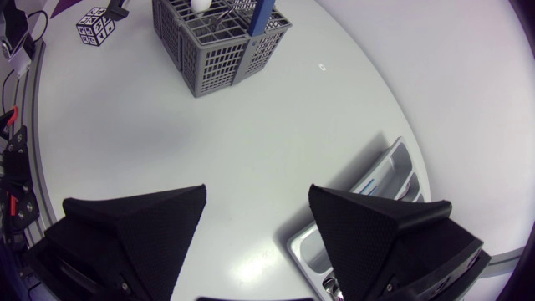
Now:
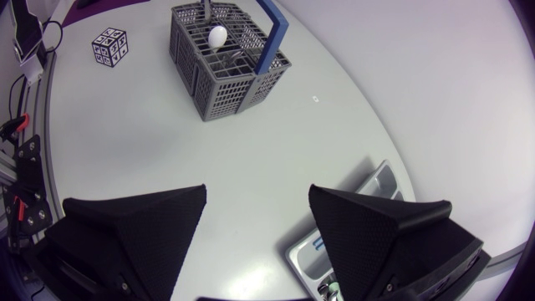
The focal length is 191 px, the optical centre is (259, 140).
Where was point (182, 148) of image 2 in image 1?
[170, 127]
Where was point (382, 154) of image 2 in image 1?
[395, 130]
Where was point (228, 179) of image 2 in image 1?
[222, 160]
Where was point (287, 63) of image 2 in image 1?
[287, 23]
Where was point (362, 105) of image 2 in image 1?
[374, 77]
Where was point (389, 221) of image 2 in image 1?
on the gripper
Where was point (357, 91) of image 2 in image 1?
[368, 62]
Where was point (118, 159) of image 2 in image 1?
[103, 144]
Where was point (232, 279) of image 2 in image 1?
[228, 272]
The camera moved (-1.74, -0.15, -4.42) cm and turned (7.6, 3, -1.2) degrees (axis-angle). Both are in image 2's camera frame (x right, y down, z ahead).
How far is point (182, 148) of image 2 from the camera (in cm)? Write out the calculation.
Same point in image 1: (170, 127)
Lens distortion: too large to triangulate
Depth by eye ≈ 30.0 cm
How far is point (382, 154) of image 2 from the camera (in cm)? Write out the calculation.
Same point in image 1: (395, 130)
Lens distortion: too large to triangulate
Depth by eye ≈ 51.2 cm
